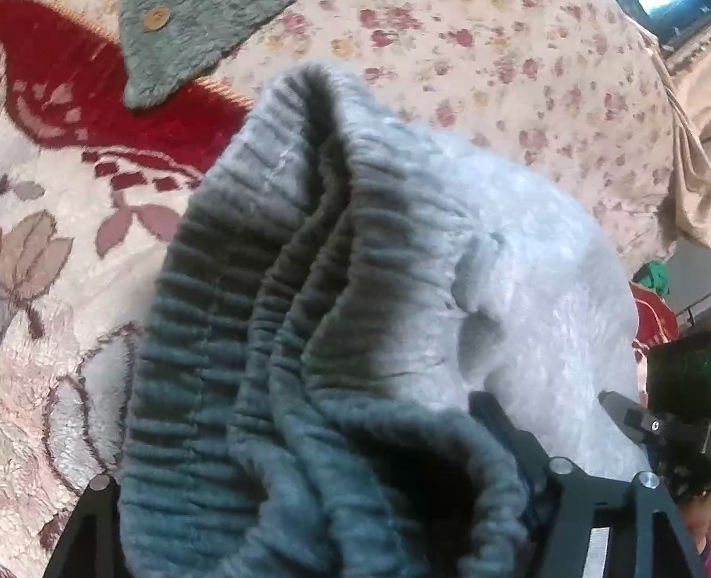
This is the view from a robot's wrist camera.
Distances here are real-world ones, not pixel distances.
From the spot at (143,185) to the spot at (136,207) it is 29 millimetres.
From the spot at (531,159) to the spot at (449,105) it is 157 millimetres.
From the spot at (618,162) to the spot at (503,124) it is 325 millimetres.
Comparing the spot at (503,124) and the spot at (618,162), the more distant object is the spot at (618,162).
